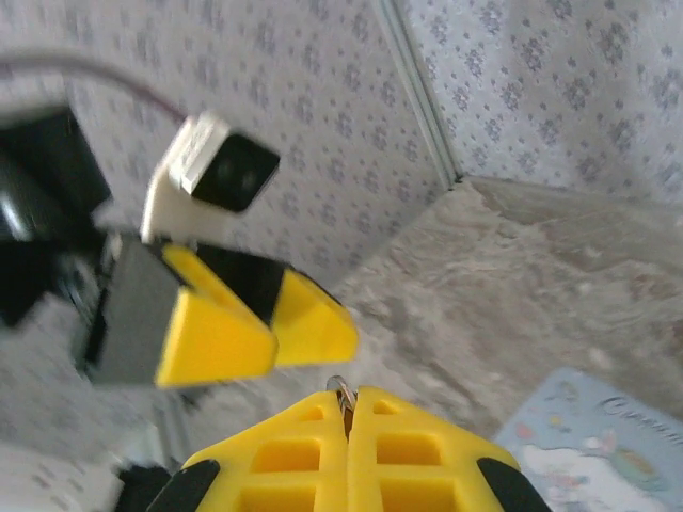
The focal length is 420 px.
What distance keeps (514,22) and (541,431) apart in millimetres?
561

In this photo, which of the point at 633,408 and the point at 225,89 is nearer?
the point at 633,408

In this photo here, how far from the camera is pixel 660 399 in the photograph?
0.403 meters

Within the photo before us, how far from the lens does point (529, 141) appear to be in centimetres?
72.6

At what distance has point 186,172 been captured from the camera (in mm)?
197

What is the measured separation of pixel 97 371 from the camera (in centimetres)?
15.7

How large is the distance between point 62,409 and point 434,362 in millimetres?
606

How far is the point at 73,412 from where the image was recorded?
2.256 feet

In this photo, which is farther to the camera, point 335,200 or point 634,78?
point 335,200

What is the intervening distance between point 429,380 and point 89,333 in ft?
1.476

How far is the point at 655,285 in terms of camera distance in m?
0.497

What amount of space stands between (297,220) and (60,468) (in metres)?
0.519

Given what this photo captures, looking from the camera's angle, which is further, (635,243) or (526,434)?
(635,243)

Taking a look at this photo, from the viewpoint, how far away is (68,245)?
0.234 meters

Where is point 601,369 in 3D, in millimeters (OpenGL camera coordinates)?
(282, -123, -450)

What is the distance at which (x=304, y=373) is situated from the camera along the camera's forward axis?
655mm

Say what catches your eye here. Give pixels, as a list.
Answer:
- ring (338, 386)

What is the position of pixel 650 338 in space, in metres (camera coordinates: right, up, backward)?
(0.337, -0.090, -0.451)
